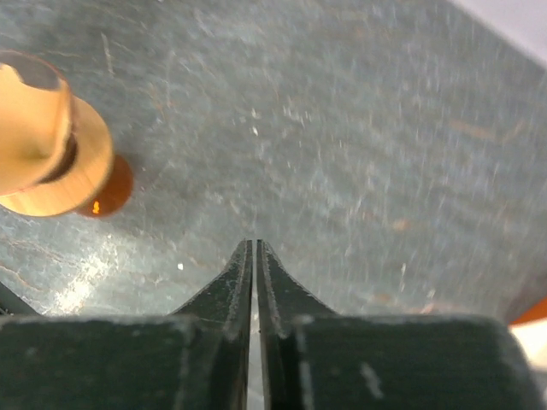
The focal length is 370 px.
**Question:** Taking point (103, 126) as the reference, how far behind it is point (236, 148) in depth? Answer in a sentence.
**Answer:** Point (236, 148) sits 15.6 cm further back.

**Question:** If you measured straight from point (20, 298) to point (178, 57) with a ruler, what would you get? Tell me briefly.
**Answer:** Somewhere around 37.4 cm.

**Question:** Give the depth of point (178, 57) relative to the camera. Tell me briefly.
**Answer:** Maybe 50.8 cm.

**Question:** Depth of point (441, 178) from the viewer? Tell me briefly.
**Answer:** Estimated at 51.4 cm.

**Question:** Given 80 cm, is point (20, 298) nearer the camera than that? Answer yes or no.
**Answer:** yes

